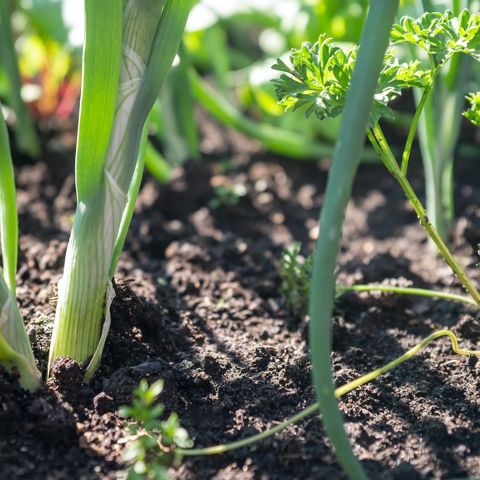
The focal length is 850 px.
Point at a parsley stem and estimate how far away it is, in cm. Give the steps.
Pixel: (336, 393)
Endpoints: (181, 454), (454, 339)
Apparent span = √((454 − 181)² + (454 − 339)²) = 296 px
Physical span ≈ 9.6 cm
Depth = focal length × physical span / apparent span = 850 × 9.6 / 296 = 27.6 cm
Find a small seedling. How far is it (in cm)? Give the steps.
Pixel: (295, 278)
Endpoints: (294, 242), (297, 316)
Apparent span = √((297 − 294)² + (316 − 242)²) = 74 px
Physical span ≈ 3.2 cm
Depth = focal length × physical span / apparent span = 850 × 3.2 / 74 = 36.8 cm
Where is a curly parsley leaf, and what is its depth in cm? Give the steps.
Pixel: (334, 76)
Endpoints: (271, 80), (422, 81)
Apparent span = √((422 − 271)² + (81 − 80)²) = 151 px
Physical span ≈ 5.2 cm
Depth = focal length × physical span / apparent span = 850 × 5.2 / 151 = 29.3 cm
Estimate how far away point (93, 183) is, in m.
0.293
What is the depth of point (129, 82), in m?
0.293
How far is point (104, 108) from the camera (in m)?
0.285
